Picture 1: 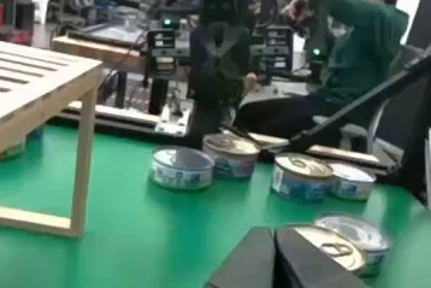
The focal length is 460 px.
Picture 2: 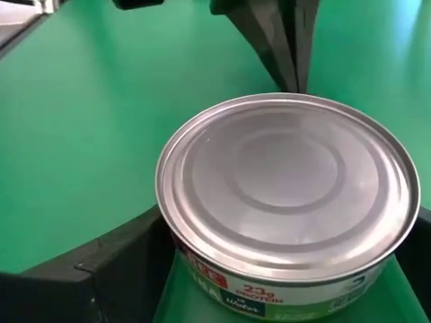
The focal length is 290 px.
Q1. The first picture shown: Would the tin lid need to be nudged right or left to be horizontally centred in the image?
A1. Left.

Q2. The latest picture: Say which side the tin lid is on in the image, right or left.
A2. Right.

